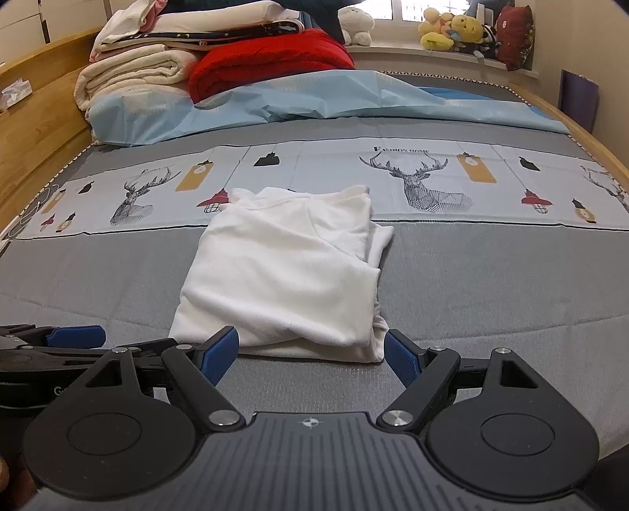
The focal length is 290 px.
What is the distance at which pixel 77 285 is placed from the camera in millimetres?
420

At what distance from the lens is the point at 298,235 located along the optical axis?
0.349 m

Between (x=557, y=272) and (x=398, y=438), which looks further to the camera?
(x=557, y=272)

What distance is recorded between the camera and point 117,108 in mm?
784

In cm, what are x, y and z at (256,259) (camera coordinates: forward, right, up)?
(34.2, -6.4, 0.6)

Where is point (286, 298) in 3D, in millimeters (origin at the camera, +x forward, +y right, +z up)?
(300, -25, -35)

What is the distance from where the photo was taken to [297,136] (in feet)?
2.308

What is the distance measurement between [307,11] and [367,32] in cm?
47.6

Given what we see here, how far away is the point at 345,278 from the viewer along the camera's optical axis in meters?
0.286

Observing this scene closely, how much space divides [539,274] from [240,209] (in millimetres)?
439

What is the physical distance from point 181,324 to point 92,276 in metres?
0.283

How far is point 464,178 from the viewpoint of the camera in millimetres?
503

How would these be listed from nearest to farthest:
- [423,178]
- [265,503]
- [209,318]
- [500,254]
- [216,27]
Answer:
[265,503] < [209,318] < [500,254] < [423,178] < [216,27]

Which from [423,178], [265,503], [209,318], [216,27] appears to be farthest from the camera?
[216,27]

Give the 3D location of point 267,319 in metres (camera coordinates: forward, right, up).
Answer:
(0.282, -0.042, -0.054)

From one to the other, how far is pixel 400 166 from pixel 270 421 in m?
0.575

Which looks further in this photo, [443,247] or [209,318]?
[443,247]

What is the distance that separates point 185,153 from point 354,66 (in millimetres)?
597

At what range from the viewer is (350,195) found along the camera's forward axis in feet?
1.367

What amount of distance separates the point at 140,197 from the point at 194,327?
458 millimetres

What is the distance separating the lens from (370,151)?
1.985ft

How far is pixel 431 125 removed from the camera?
27.47 inches

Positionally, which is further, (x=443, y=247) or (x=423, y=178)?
(x=423, y=178)
